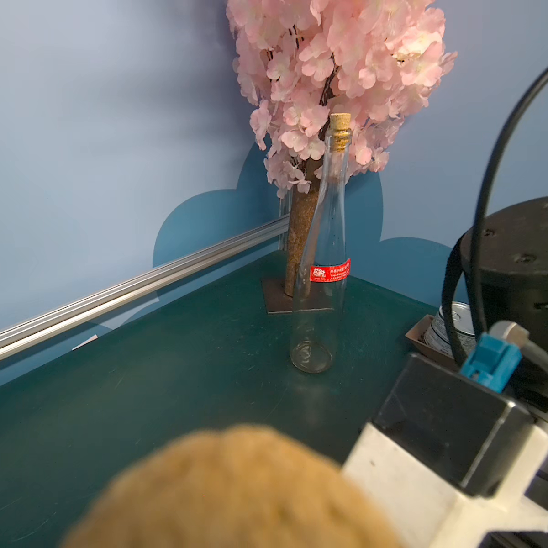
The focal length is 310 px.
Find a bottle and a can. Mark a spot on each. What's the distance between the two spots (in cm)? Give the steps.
Bottle: at (323, 271), depth ≈ 40.8 cm
Can: at (435, 337), depth ≈ 50.7 cm
Difference across the image ≈ 23.3 cm
Depth difference = 50.7 − 40.8 = 9.9 cm
Straight-line distance = √(difference across the image² + depth difference²) = √(23.3² + 9.9²) = 25.3 cm
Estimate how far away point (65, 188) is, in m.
0.479
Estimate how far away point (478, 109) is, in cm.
52.6
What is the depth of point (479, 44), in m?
0.495
